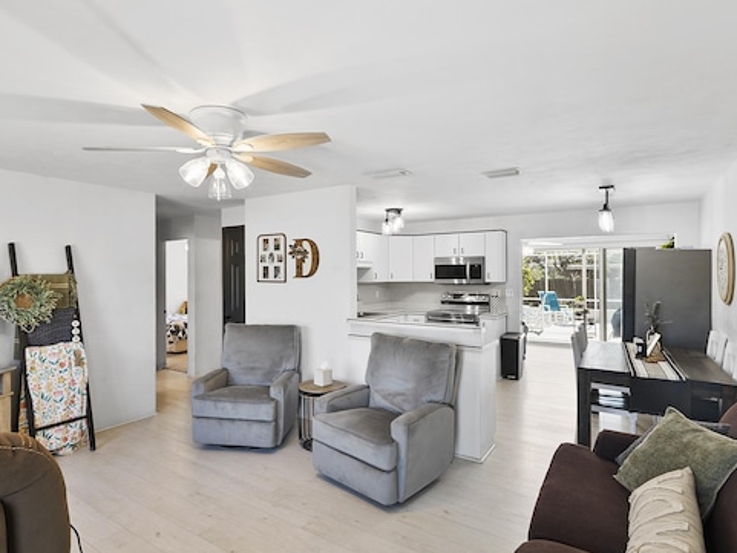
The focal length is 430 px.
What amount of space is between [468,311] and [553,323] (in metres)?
3.26

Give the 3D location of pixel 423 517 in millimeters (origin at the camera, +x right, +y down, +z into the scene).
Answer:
(329, 1479, 2706)

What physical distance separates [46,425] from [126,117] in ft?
8.67

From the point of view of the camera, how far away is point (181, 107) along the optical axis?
83.5 inches

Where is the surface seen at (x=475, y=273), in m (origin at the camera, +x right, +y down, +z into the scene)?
(1.59, -0.05, 6.69)

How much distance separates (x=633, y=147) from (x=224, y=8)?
2882mm

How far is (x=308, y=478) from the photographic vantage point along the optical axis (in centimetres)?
313

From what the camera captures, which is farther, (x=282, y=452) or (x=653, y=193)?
(x=653, y=193)

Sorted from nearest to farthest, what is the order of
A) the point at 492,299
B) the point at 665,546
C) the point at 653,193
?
the point at 665,546 → the point at 653,193 → the point at 492,299

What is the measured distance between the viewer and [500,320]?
648 cm

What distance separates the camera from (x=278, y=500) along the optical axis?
2818 mm

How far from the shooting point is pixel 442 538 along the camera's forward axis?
2.49 meters

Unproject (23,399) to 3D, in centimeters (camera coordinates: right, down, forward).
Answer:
(-276, 98, 326)

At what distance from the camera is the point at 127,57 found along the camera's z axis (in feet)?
5.31

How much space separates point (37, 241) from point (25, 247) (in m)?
0.11

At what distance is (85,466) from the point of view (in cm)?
321

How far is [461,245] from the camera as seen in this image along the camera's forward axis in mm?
6859

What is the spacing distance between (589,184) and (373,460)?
3331mm

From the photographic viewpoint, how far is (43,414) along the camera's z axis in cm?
328

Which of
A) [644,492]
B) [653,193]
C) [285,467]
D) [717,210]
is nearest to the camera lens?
[644,492]

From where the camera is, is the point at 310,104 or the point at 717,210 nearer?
the point at 310,104

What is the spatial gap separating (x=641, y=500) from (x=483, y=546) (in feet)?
3.24

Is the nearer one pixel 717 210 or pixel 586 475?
pixel 586 475
